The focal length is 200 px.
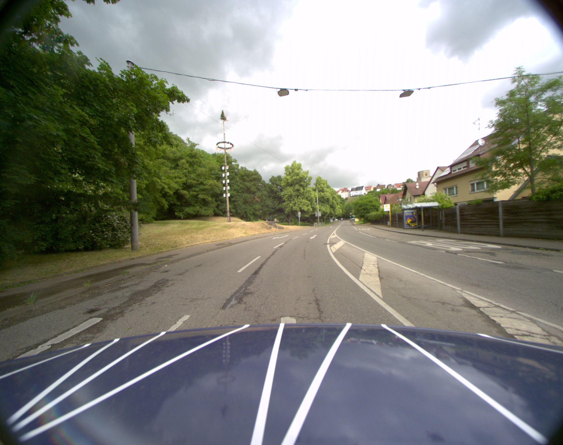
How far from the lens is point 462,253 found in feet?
28.8

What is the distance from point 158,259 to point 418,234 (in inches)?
750

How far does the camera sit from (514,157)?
401 inches

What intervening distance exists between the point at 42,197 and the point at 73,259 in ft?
11.6

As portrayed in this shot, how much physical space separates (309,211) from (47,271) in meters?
40.0

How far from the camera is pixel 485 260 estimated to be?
24.5 ft

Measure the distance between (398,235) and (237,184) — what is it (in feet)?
127

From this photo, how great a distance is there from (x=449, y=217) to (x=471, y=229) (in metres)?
2.97

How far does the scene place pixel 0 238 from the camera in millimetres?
5559

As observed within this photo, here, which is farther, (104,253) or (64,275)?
(104,253)

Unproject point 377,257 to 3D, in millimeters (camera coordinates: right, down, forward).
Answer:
(4154, 1443, 8693)

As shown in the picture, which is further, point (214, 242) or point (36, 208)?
point (214, 242)

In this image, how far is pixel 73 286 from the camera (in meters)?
5.53

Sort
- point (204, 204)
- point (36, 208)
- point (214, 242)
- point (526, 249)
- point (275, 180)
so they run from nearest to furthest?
point (36, 208), point (526, 249), point (214, 242), point (204, 204), point (275, 180)

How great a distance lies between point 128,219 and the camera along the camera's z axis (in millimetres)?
11758

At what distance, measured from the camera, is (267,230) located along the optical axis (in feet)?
91.1

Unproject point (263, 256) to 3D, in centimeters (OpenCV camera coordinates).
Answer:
(-94, 158, 979)

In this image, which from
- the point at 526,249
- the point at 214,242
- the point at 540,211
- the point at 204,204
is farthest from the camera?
the point at 204,204

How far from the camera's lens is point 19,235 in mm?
6801

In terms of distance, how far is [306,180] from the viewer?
47.0 meters

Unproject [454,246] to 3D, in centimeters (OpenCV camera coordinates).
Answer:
(906, 117, 1040)

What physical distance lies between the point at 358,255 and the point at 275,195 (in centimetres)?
5602

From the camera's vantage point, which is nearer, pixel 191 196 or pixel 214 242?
pixel 214 242
